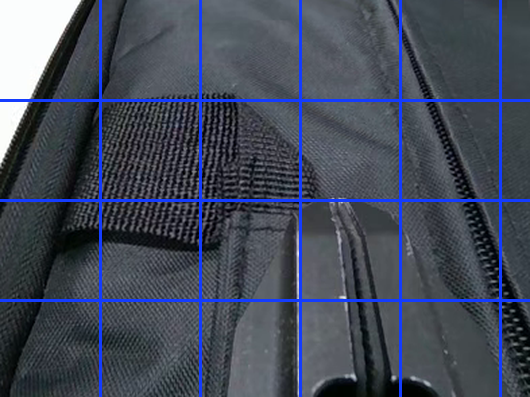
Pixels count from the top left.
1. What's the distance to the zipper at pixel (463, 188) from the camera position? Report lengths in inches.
About 4.5in.
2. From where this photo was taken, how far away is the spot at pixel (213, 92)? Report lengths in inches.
About 5.4in.
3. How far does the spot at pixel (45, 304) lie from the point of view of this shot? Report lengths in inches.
About 4.3in.
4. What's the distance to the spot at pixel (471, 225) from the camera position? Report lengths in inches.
About 4.3in.
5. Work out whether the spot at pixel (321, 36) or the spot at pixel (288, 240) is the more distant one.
The spot at pixel (321, 36).
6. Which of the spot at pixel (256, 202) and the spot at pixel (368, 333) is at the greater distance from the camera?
The spot at pixel (256, 202).
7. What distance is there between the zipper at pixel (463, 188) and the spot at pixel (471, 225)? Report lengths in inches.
About 0.4in.
